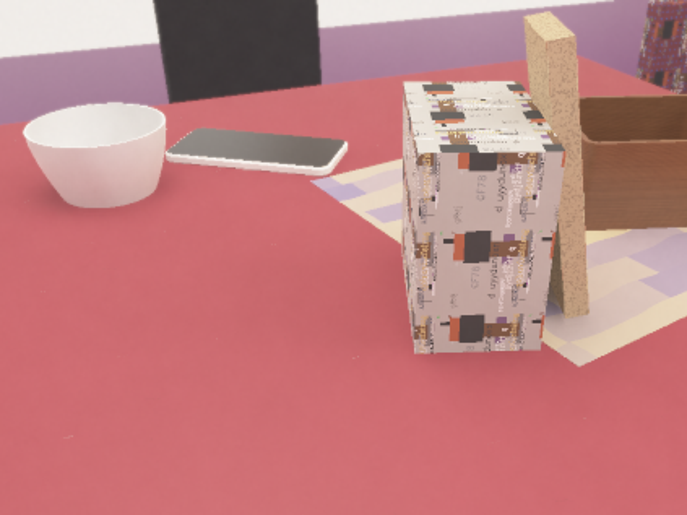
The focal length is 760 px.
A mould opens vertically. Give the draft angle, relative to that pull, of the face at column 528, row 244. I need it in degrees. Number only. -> 0
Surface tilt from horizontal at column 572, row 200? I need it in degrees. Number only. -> 90
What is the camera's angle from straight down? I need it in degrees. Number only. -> 61
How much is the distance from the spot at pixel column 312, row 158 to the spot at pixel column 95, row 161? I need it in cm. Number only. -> 18.1
